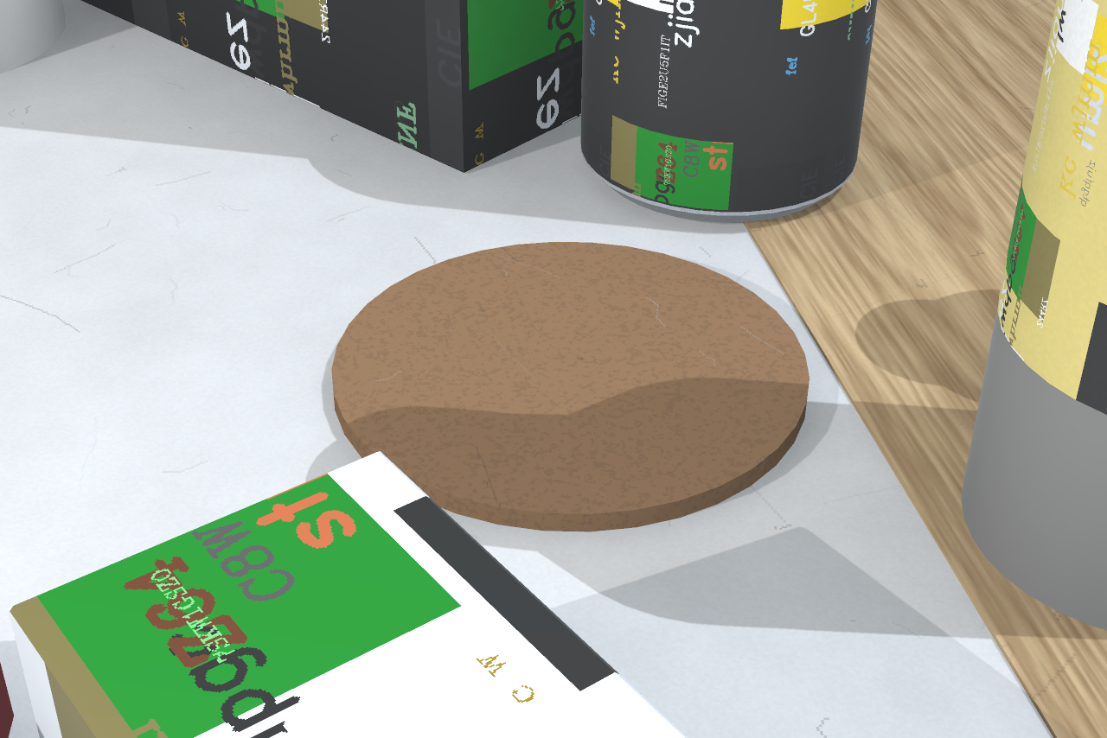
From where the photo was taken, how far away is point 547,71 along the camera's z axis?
39.9 cm

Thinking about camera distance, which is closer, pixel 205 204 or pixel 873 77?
pixel 205 204

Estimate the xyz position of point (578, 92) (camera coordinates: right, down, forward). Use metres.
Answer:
(0.006, -0.070, 0.412)

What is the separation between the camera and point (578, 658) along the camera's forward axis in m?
0.199

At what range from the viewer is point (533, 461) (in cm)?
29.3

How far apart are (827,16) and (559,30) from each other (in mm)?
77

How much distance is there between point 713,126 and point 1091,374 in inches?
5.15

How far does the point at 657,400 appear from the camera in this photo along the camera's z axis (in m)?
0.309

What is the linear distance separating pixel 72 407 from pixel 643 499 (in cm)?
11.2

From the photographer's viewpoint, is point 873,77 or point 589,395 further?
point 873,77

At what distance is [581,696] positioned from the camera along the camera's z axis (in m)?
0.194

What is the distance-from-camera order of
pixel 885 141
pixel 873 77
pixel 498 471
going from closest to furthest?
pixel 498 471
pixel 885 141
pixel 873 77

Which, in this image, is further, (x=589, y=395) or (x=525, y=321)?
(x=525, y=321)

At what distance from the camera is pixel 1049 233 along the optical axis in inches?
9.54

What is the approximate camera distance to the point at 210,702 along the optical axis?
0.192m

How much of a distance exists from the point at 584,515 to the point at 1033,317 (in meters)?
0.082

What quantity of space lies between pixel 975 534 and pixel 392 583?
11.7cm

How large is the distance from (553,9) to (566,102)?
2.7 cm

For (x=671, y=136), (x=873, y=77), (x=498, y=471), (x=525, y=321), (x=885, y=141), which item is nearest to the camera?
(x=498, y=471)

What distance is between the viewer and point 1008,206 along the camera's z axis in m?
0.379

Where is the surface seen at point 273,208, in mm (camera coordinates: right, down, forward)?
(-65, -37, 377)

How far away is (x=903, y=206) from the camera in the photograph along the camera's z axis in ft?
1.240

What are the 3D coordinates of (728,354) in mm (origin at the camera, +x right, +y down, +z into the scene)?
(35, -3, 322)
